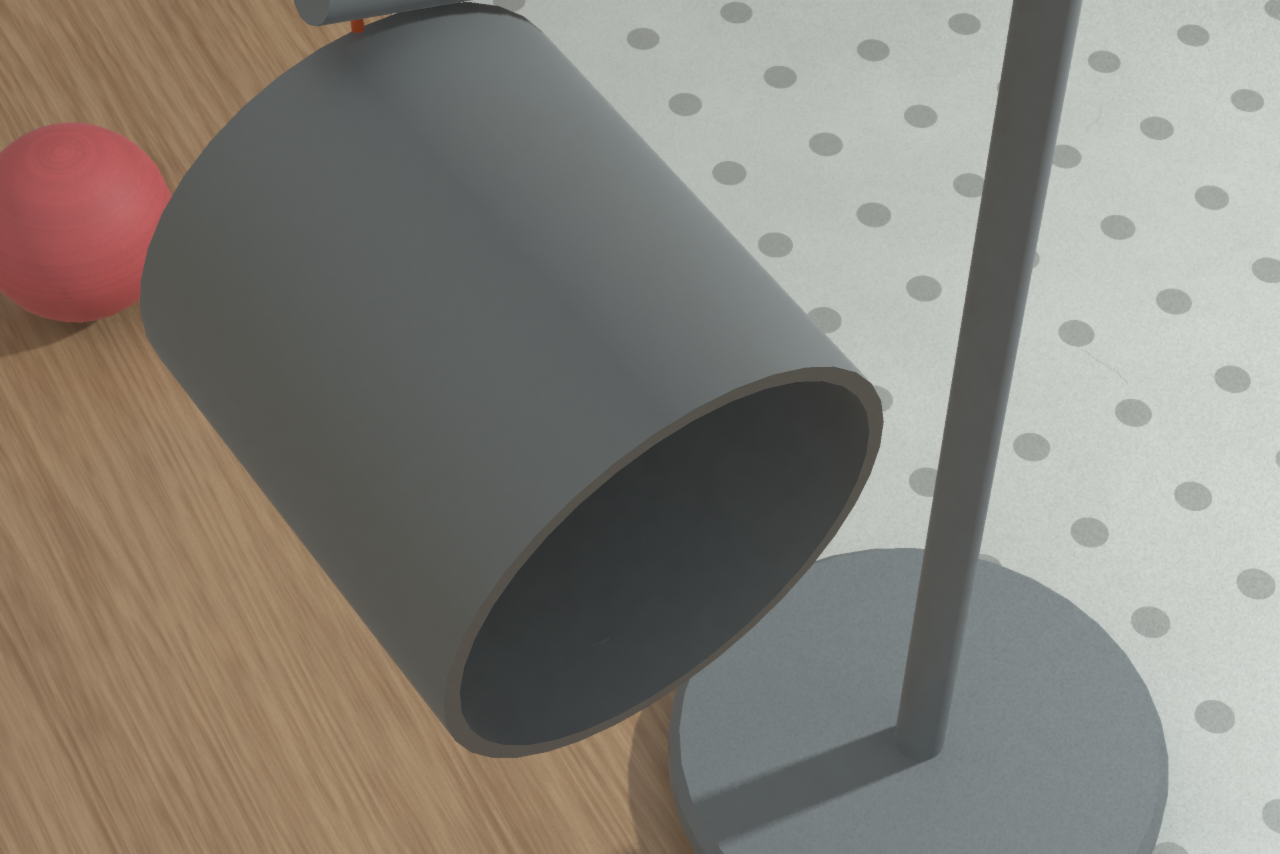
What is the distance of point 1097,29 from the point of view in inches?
39.19

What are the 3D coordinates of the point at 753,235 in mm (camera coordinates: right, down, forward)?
(38, -64, 925)

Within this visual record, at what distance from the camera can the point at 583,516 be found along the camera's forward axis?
1.605 ft

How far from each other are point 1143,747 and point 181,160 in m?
0.39

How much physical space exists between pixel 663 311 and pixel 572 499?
0.03 m

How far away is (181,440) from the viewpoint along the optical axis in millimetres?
863

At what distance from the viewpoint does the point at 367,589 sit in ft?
1.40

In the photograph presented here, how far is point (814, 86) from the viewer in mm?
973

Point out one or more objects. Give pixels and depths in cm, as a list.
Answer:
- ball (76, 220): 84.7 cm

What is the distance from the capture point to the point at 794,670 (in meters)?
0.79

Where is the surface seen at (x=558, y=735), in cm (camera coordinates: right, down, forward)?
(-1.4, 5.1, 45.9)

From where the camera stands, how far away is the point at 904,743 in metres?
0.77

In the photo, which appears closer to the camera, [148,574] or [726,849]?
[726,849]

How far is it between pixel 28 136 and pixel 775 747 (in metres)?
0.30

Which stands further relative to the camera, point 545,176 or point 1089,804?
point 1089,804

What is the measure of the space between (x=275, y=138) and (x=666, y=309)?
70mm

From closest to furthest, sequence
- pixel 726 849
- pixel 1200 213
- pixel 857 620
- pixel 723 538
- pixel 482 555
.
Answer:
1. pixel 482 555
2. pixel 723 538
3. pixel 726 849
4. pixel 857 620
5. pixel 1200 213

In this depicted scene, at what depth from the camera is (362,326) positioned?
420mm
